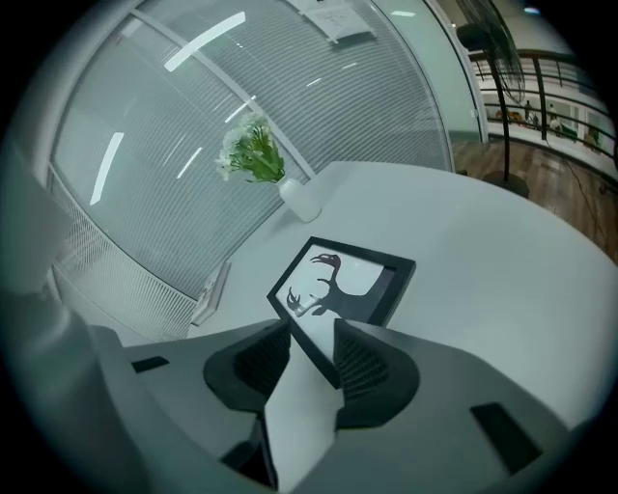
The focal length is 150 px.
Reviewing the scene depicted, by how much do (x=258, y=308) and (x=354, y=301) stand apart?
21.2 cm

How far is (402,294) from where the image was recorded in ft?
0.446

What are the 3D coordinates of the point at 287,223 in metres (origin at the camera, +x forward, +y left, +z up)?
(0.478, 0.080, 0.077)

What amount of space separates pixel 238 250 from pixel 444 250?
762 millimetres

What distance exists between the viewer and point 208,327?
1.277ft

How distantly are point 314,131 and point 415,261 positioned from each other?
2.234 ft

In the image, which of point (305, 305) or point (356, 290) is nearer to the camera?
point (356, 290)

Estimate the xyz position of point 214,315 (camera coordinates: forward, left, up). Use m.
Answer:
(0.407, 0.321, -0.232)

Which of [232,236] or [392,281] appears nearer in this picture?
[392,281]

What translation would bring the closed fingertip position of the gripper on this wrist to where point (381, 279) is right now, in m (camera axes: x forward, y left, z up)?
(0.056, -0.092, 0.014)

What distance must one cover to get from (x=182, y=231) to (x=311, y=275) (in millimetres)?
749

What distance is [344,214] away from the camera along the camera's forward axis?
29.5 cm

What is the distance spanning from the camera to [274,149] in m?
0.284

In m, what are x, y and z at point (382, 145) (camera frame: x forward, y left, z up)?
(0.656, -0.392, 0.557)

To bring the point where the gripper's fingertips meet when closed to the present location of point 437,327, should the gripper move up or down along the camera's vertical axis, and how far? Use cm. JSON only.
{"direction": "down", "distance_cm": 2.0}

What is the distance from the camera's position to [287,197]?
32.2cm

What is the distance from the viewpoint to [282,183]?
307 millimetres

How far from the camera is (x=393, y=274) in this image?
15.6 centimetres

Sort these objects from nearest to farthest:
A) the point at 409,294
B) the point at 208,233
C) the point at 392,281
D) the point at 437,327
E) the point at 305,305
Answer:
the point at 437,327
the point at 409,294
the point at 392,281
the point at 305,305
the point at 208,233

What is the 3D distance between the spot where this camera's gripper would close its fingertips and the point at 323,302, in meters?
0.095

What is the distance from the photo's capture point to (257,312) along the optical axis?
0.278 metres

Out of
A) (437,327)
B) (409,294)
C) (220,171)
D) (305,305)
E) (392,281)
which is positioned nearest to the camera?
(437,327)

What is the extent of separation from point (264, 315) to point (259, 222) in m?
0.542

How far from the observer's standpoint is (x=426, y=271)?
0.133 meters

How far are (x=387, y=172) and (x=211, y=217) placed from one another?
0.736m

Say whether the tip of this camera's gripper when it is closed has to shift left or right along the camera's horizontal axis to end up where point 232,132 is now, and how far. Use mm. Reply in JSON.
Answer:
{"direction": "left", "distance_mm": 154}

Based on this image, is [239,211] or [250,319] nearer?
[250,319]
